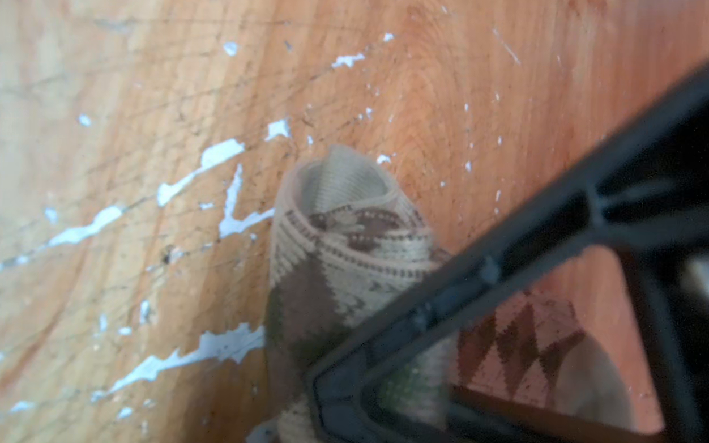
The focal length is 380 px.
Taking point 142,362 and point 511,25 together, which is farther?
point 511,25

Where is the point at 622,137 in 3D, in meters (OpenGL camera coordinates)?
(0.028, 0.008, -0.040)

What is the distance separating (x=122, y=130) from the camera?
80mm

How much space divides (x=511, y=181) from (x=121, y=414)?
5.97 inches

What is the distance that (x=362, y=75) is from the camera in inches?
4.65

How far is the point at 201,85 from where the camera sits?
0.091 meters

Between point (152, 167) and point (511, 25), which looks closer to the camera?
point (152, 167)

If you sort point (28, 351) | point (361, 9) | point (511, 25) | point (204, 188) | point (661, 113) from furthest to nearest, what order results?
point (511, 25) > point (361, 9) > point (204, 188) > point (28, 351) > point (661, 113)

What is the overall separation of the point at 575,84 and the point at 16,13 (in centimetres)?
21.6

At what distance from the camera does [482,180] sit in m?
0.150

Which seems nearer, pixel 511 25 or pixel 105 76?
pixel 105 76

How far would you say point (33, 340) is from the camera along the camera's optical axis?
7.0 cm

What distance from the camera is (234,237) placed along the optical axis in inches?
3.65

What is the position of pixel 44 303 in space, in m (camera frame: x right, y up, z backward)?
(-0.059, -0.015, -0.071)

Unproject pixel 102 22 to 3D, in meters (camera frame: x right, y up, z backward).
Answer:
(-0.051, 0.037, -0.080)

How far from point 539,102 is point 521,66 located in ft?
0.063

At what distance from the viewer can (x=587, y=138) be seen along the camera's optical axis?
203mm

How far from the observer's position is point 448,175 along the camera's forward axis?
0.138 m

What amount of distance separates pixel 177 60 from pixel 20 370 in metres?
0.066

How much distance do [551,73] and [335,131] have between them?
128 millimetres

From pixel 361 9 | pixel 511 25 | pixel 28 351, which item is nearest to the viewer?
pixel 28 351

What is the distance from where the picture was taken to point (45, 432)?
70 millimetres

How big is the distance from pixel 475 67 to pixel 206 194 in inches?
4.42
